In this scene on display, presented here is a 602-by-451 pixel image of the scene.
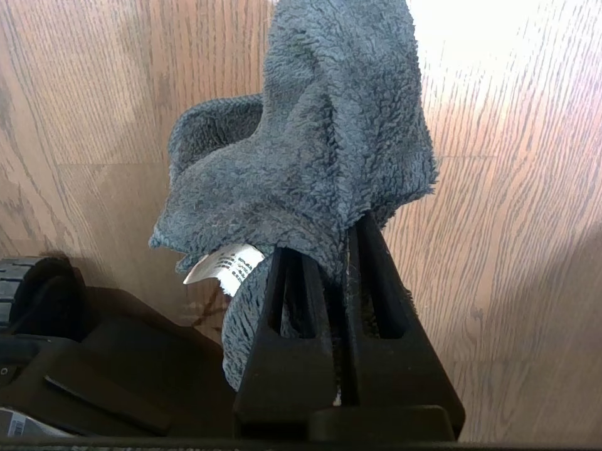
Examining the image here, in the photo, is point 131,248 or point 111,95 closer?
point 111,95

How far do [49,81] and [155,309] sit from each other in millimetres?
310

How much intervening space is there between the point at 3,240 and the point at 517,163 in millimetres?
639

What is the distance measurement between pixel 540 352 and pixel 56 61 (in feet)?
2.373

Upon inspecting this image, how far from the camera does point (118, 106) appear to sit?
43.5cm

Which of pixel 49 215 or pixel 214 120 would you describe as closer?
pixel 214 120

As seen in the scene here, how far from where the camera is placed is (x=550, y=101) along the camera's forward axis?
1.413 ft

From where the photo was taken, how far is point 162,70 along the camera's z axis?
417mm

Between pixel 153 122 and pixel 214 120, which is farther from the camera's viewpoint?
pixel 153 122

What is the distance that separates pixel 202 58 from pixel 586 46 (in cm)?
38.9

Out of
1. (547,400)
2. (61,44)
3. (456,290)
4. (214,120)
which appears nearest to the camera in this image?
(214,120)

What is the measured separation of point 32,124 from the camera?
444 millimetres

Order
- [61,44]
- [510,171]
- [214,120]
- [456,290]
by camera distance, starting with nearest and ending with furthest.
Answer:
[214,120] < [61,44] < [510,171] < [456,290]

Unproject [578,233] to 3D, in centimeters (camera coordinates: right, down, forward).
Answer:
(34.5, 1.0, 50.3)

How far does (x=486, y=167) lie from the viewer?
46.1 cm

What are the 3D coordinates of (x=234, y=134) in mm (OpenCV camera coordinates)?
(-27, -37, 162)

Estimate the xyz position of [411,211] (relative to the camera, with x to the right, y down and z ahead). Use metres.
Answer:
(0.132, -0.017, 0.485)

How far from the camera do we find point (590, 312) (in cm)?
55.7

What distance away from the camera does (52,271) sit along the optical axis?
47.9cm

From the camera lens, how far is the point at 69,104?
1.425 feet

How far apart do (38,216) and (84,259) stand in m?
0.076

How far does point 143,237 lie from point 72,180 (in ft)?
0.346

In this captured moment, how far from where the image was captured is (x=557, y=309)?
0.554 meters
